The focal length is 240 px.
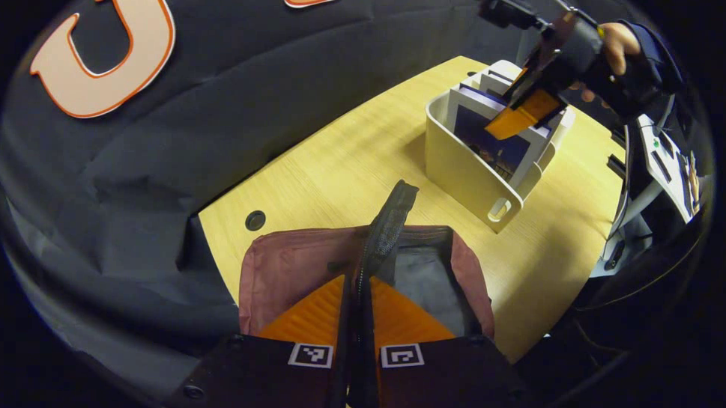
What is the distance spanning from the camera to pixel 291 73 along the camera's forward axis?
393 millimetres

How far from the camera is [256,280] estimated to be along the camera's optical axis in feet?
1.183

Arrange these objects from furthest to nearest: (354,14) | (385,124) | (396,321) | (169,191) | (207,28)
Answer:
1. (385,124)
2. (169,191)
3. (354,14)
4. (207,28)
5. (396,321)

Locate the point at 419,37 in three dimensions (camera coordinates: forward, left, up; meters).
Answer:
(0.522, -0.174, 0.539)

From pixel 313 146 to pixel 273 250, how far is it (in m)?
0.351

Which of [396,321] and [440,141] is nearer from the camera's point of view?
[396,321]

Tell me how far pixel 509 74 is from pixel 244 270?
2.526ft

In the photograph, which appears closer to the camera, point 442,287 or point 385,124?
point 442,287

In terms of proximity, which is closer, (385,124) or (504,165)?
(504,165)

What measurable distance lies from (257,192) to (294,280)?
30.9cm

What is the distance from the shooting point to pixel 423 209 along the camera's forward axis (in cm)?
49.1

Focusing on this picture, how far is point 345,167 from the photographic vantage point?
1.863 feet

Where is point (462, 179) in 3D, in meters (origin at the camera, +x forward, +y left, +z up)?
(0.420, -0.187, 0.049)

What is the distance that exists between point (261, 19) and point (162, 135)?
0.297 m

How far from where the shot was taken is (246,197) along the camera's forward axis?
1.832ft

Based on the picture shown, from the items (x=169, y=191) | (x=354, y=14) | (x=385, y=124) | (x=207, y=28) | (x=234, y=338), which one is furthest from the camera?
(x=385, y=124)

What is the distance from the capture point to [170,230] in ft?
1.506

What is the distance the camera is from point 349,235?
41.0cm

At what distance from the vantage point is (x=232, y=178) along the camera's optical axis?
1.773 ft

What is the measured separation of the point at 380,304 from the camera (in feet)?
0.374

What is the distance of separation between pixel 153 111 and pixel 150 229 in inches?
13.26

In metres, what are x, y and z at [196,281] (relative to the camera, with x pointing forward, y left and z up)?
(0.486, 0.425, -0.241)

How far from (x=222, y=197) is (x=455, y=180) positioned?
0.575 metres
